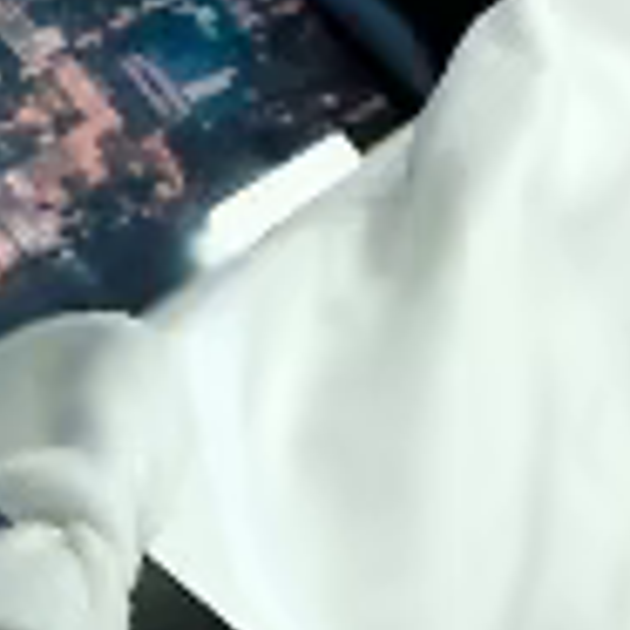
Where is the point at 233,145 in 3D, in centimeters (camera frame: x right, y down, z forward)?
(-4.2, -8.8, 84.7)

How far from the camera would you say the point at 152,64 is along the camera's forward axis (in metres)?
0.845

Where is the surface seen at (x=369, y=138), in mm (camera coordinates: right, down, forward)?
(29, -96, 903)

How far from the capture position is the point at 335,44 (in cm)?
92.7

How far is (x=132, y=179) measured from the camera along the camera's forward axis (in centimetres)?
79.9

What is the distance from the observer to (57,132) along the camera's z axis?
788 millimetres

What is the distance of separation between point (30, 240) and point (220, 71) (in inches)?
6.83

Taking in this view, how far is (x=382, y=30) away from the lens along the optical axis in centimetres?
91.6

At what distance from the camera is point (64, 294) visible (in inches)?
29.22

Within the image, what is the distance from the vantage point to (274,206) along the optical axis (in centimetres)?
84.0

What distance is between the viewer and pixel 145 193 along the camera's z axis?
79.8 centimetres

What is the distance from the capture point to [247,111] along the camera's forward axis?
2.835 feet

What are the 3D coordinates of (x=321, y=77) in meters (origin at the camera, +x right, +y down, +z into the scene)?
(0.003, -0.130, 0.908)
